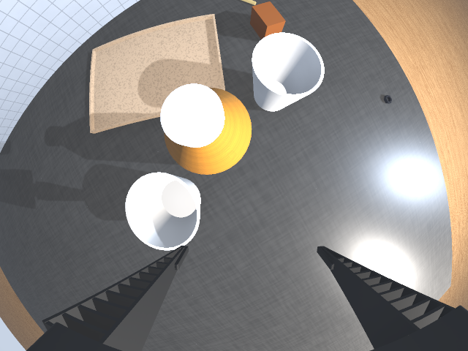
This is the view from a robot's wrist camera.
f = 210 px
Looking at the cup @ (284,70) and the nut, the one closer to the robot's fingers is the cup.
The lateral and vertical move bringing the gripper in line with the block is 2.4 centimetres right and 24.4 centimetres up.
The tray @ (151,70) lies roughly 27.0 centimetres from the fingertips.
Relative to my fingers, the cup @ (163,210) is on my left.
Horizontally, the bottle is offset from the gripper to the left.
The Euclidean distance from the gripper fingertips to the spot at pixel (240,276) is 17.4 centimetres.
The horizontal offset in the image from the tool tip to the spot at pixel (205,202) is 5.7 centimetres left.
